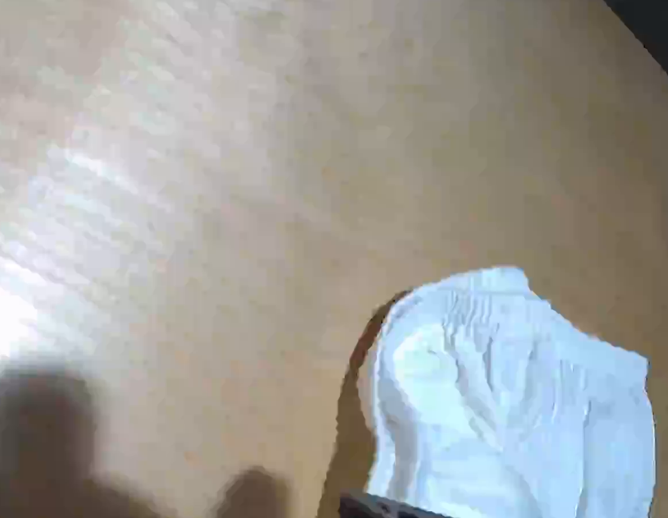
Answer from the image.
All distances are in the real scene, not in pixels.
How far is it from the spot at pixel (577, 452) over to the spot at pixel (278, 390)? Tell me briefly.
Answer: Approximately 0.145 metres.
Under 0.5 metres from the camera, the spot at pixel (330, 254)? Answer yes or no.
Answer: Yes.
What's the camera's distance to the spot at pixel (278, 390)? Tell me briefly.
Answer: It's roughly 0.191 metres from the lens.
In this picture, how far from the camera is the spot at pixel (577, 452)? Tell me briefly.
Answer: Depth: 0.253 metres.
What's farther from the viewpoint: the spot at pixel (443, 137) or the spot at pixel (245, 18)? Tell me briefly.
Answer: It would be the spot at pixel (443, 137).
